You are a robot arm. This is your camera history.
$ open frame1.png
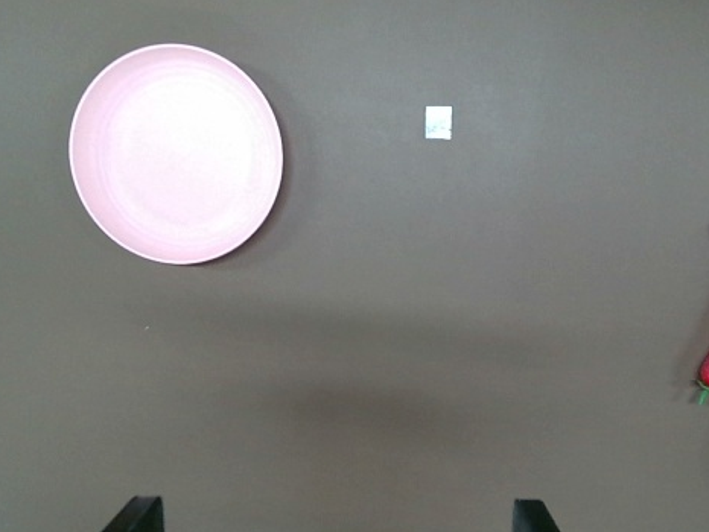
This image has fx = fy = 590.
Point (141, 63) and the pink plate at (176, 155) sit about 8.7 centimeters from each other.
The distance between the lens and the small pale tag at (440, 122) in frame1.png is 55.5 centimeters.
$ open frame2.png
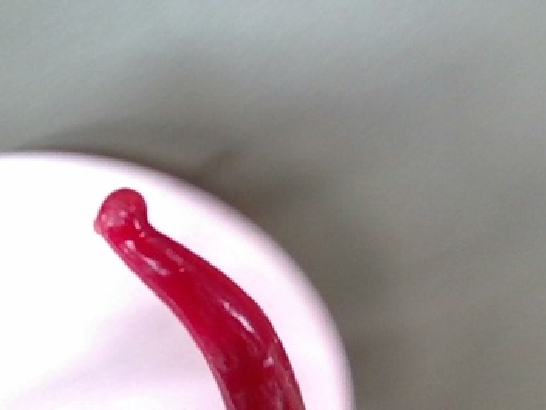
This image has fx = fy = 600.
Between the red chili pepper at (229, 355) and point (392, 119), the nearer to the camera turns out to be the red chili pepper at (229, 355).
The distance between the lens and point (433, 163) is 21.8 centimeters.
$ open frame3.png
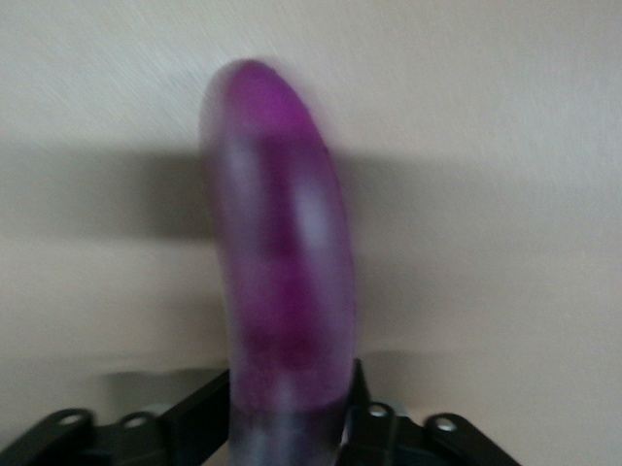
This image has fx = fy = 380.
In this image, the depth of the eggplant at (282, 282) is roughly 10.7 centimeters.
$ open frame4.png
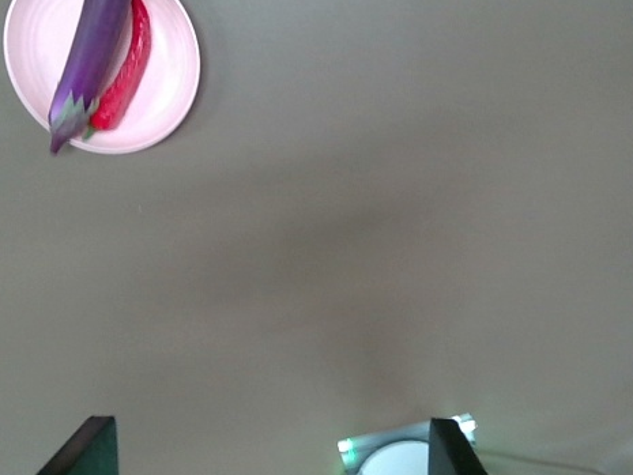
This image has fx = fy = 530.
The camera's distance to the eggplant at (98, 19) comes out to 49.4 centimeters.
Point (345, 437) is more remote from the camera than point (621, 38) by 16.9 centimeters.
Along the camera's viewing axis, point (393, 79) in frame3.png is 13.2 centimeters out.
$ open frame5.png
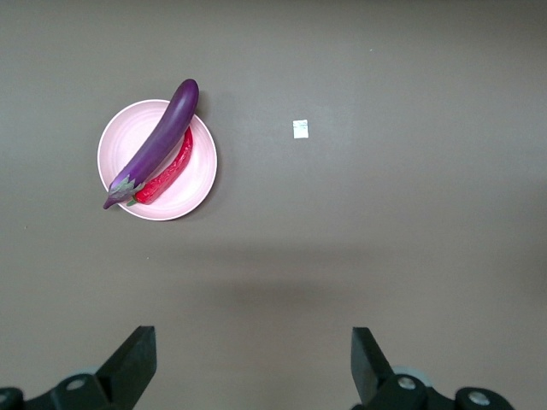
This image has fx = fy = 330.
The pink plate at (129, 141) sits 56.4 centimeters from the camera.
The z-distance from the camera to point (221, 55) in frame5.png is 55.4 centimeters.
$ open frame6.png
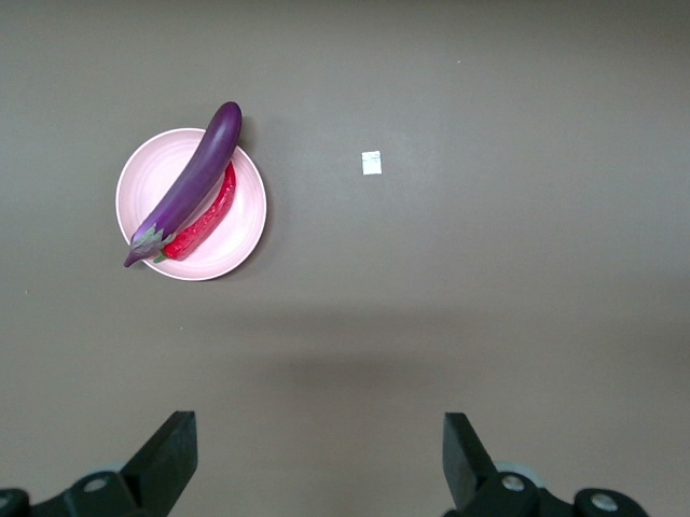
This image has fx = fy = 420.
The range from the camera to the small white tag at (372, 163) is 56.3 centimeters.
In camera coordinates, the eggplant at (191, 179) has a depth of 50.6 centimeters.
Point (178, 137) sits 54.9 centimeters from the camera.
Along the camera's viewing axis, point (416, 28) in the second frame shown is 20.7 centimeters out.
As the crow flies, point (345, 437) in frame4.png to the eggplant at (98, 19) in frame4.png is 61.5 centimeters.
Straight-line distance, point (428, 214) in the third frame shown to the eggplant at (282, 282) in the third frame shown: 6.9 centimeters.
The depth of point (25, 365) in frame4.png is 68.7 centimeters.
